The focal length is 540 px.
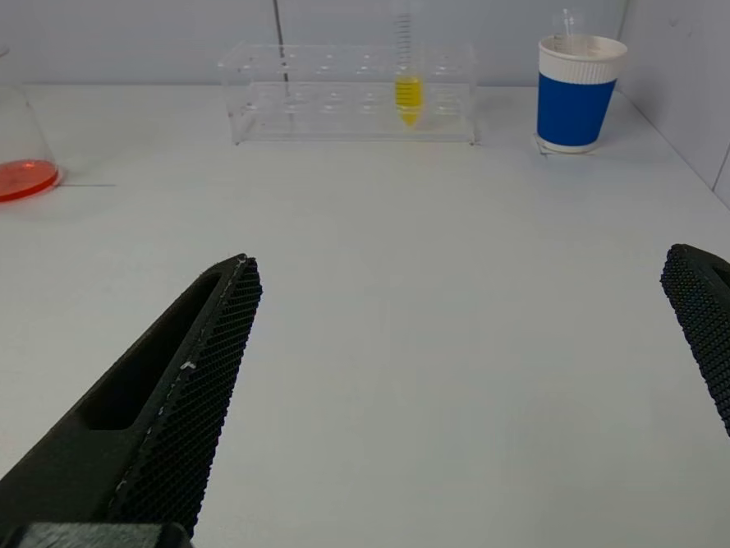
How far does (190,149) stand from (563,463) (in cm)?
44.3

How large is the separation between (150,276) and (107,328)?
50mm

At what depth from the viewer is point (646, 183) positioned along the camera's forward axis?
440mm

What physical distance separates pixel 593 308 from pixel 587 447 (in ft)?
0.343

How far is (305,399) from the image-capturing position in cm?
27.5

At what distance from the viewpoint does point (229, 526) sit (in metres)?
0.224

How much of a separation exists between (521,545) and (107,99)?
0.657 metres

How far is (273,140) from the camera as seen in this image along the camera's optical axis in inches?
21.27

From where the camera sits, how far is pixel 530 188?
1.445 ft

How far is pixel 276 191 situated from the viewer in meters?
0.457

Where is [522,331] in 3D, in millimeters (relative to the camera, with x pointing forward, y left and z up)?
(304, -92, -34)

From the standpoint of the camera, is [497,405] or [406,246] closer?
[497,405]

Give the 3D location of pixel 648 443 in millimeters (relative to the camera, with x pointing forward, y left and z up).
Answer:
(237, -134, -80)

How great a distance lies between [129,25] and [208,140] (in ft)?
0.756

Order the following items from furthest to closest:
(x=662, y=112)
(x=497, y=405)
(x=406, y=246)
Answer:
(x=662, y=112) > (x=406, y=246) > (x=497, y=405)

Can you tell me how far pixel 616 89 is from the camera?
25.05 inches

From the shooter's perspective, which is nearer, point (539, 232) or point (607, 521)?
point (607, 521)

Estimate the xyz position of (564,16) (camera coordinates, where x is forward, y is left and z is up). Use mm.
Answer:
(607, -233, 300)

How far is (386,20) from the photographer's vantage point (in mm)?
629

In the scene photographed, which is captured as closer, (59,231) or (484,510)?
(484,510)

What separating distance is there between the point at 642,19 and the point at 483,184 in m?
0.313

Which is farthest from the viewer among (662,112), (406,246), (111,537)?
(662,112)

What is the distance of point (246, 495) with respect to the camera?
23.5 cm
